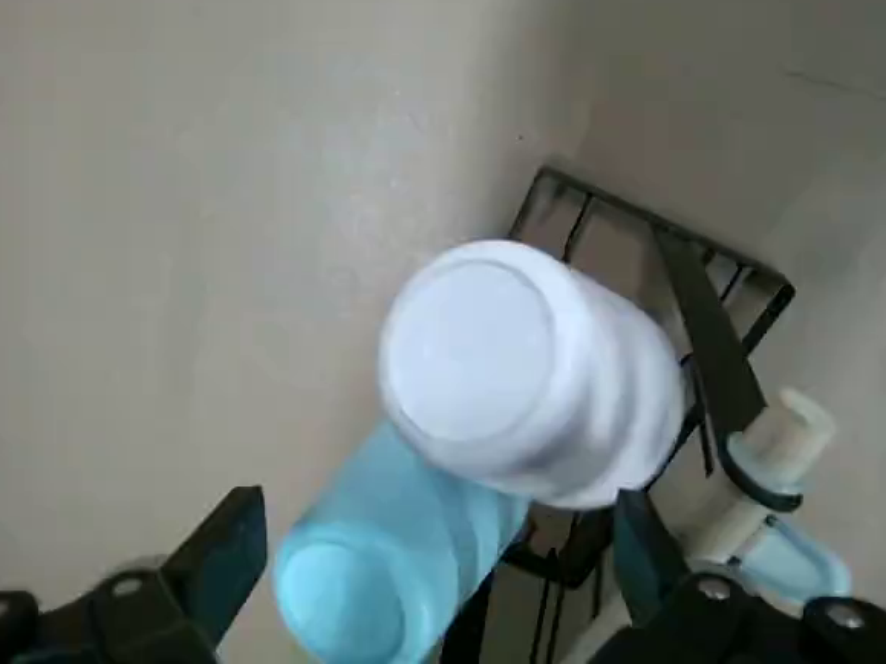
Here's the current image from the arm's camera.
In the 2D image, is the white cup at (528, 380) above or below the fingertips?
above
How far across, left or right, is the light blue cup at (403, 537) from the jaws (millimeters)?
left by 13 millimeters
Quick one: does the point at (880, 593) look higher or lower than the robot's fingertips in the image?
lower
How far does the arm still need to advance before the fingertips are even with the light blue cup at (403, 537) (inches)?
0.6 inches
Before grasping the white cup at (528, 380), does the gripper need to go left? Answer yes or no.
no
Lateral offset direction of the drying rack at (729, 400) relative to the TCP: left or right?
right
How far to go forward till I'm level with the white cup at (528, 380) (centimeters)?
0.6 centimeters
